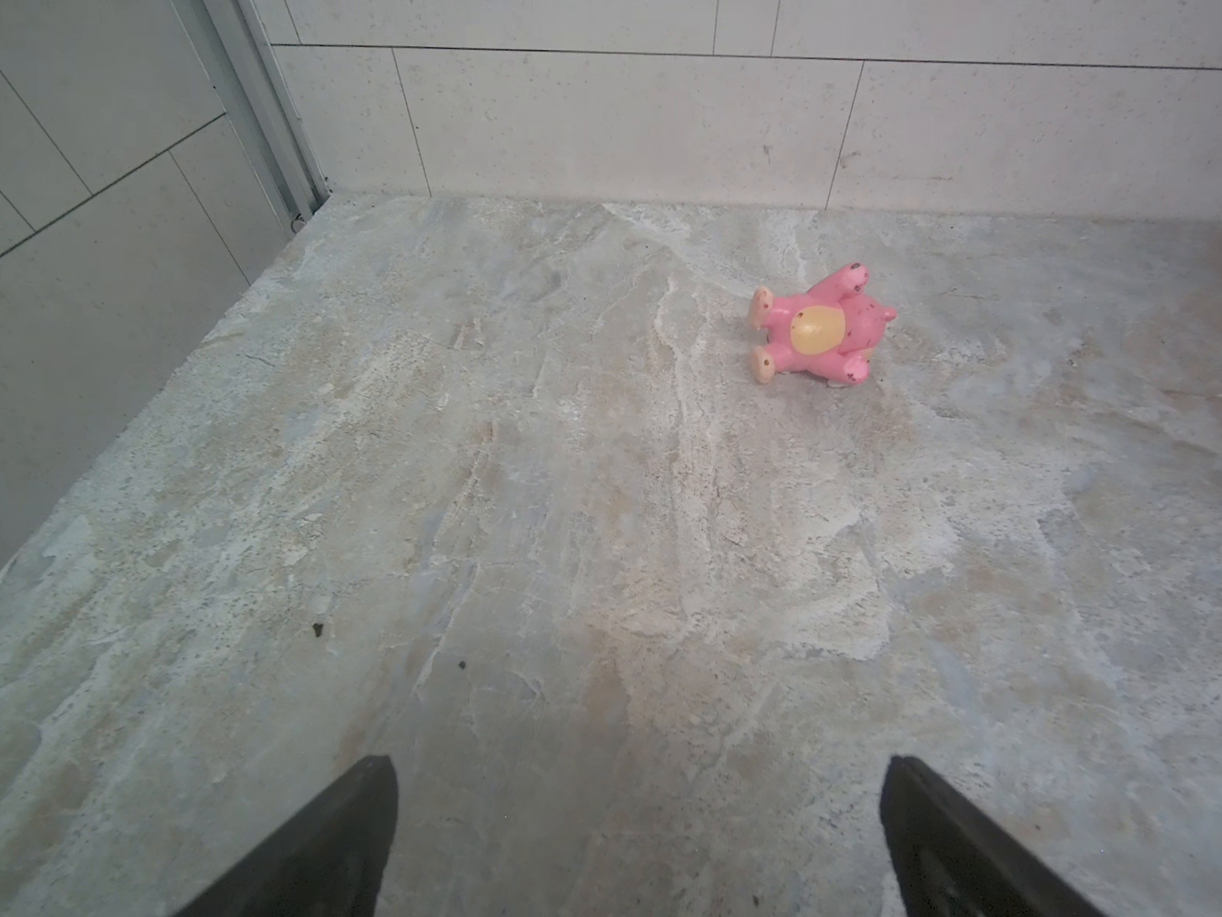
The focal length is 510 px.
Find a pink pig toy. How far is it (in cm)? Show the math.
Location: (827, 326)
Edges: (767, 328), (888, 321)
Size in pixels = sqrt((888 - 767)^2 + (328 - 321)^2) = 121 px
True size ≈ 5.3 cm
Depth = focal length * true size / size in pixels = 510 * 5.3 / 121 = 22.3 cm
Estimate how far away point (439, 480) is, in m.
0.20
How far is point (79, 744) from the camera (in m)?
0.15
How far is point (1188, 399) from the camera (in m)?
0.23
